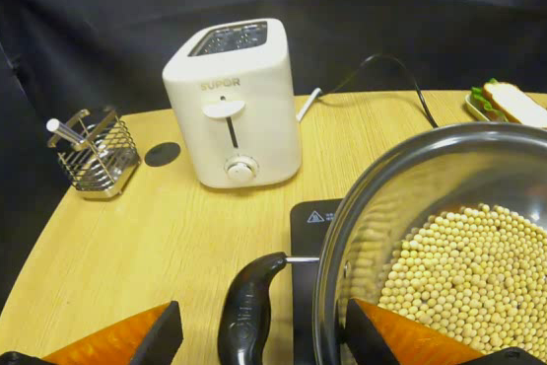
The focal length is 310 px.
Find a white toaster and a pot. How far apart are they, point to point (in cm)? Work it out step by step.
White toaster: at (226, 74), depth ≈ 25.3 cm
Pot: at (519, 168), depth ≈ 18.9 cm
Gap across the image ≈ 24.9 cm
Depth gap = 25.3 - 18.9 = 6.4 cm
Straight-line distance = sqrt(gap across the image^2 + depth gap^2) = sqrt(24.9^2 + 6.4^2) = 25.7 cm
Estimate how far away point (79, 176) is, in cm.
34.0
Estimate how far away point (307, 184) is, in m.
0.343
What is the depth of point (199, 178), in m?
0.348
